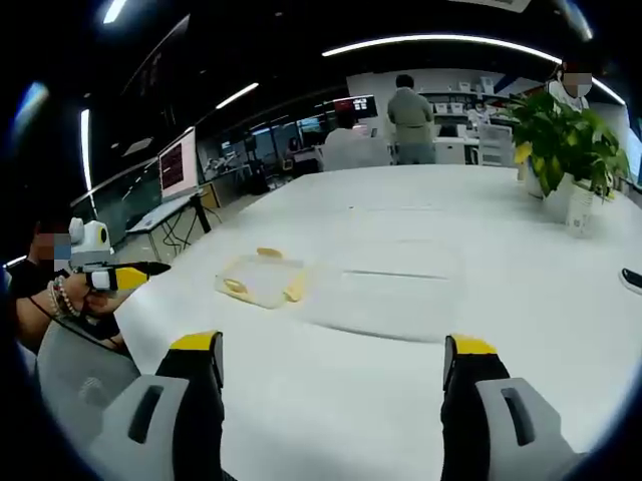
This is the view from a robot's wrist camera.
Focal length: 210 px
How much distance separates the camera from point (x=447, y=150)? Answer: Around 2325 mm.
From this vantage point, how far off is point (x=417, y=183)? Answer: The depth is 670 mm.
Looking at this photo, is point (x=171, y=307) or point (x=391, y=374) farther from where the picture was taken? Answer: My answer is point (x=171, y=307).
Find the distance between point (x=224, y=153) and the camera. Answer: Roughly 4930 mm from the viewpoint.
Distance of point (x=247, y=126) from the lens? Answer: It's 4759 mm away.
